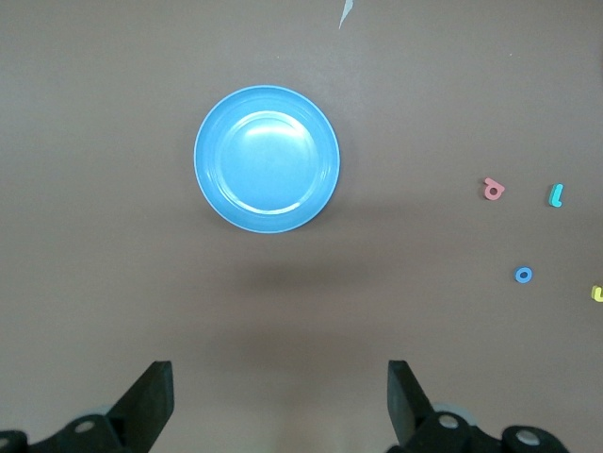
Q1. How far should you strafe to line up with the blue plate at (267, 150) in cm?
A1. Left: 4 centimetres

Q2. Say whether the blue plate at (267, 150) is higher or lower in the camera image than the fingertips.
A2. Higher

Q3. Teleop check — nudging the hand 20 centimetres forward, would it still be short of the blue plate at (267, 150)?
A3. Yes

